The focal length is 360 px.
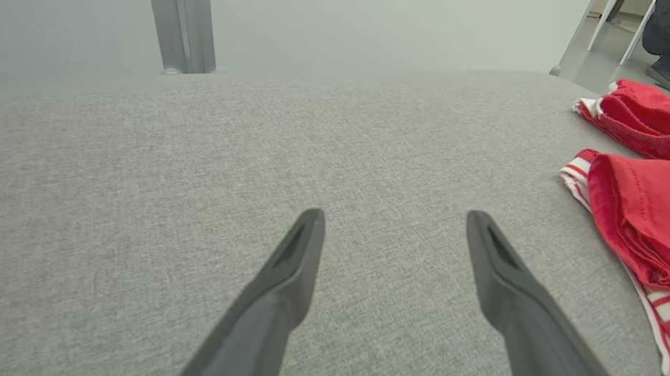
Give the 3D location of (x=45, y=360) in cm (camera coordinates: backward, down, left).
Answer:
(-12.8, 6.0, 9.9)

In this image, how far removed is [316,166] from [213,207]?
2.65 inches

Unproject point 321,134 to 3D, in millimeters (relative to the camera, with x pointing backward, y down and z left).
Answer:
(-259, -38, 9)

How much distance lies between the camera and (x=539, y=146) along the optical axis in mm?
295

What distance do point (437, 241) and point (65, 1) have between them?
59.4 cm

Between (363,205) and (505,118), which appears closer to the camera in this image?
(363,205)

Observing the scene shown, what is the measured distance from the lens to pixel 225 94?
301 mm

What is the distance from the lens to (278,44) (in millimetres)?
646

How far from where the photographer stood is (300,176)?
0.716ft

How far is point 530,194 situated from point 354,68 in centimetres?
55.9

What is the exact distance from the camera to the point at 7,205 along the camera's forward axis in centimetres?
18.0

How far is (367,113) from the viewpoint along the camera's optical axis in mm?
300

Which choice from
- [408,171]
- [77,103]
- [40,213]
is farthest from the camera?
[77,103]

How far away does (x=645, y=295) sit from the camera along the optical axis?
0.180 metres

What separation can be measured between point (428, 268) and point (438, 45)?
0.732 m

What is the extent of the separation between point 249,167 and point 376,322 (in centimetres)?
12.0

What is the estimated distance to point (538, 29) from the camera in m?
0.880

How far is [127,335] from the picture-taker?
0.450ft

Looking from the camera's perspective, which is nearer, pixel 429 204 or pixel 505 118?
pixel 429 204

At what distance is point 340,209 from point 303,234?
10.7cm

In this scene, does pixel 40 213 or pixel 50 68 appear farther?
pixel 50 68

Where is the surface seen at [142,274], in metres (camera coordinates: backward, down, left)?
(-0.157, 0.037, 0.080)

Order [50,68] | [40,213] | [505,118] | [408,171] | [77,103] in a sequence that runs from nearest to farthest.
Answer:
[40,213]
[408,171]
[77,103]
[505,118]
[50,68]
